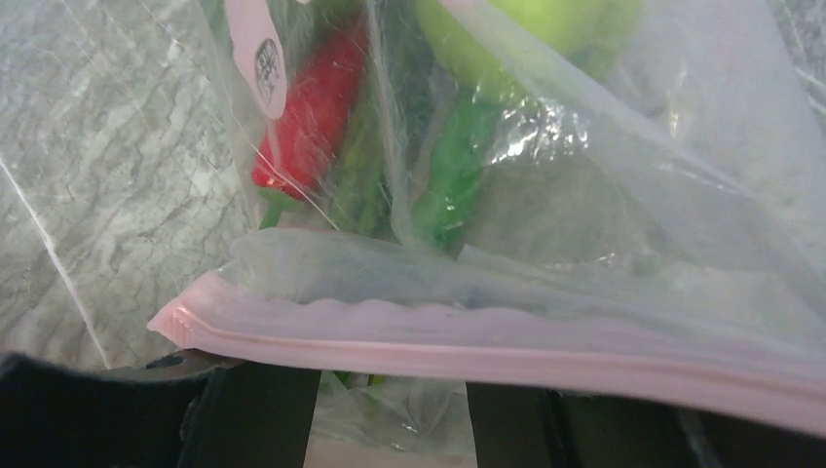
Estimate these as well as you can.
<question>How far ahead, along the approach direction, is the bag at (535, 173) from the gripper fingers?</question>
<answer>Roughly 6.8cm.</answer>
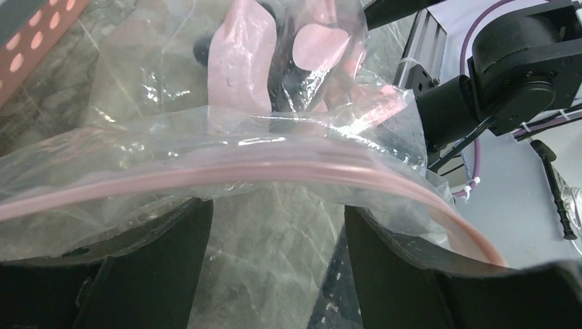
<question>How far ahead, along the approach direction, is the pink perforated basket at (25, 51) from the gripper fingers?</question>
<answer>Roughly 3.7cm.</answer>
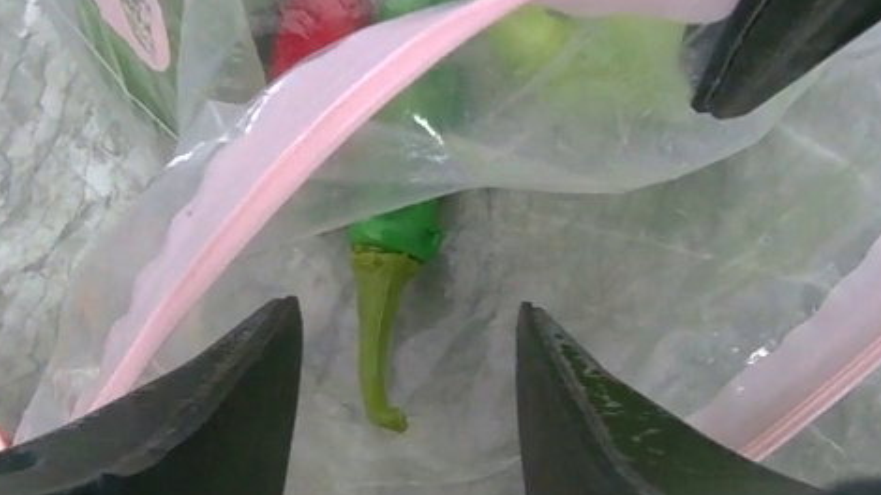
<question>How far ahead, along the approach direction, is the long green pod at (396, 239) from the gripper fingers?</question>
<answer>Roughly 4.4cm.</answer>
